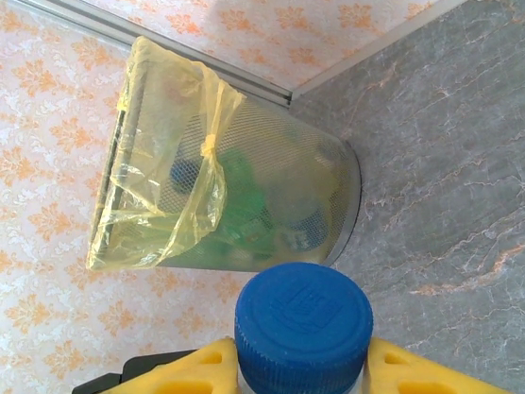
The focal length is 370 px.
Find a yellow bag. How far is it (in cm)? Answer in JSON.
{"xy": [171, 91], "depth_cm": 33.5}
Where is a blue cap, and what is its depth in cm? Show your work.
Location: (303, 317)
Edges: (235, 336), (370, 336)
Size in pixels = 370 - 235 = 135 px
Real size ≈ 3.0 cm
Depth = focal length · real size / size in pixels = 370 · 3.0 / 135 = 8.2 cm
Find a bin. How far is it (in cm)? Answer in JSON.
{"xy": [219, 181], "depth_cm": 34.3}
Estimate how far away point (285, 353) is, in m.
0.075
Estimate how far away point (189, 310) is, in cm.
68.6
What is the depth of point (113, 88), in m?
0.623
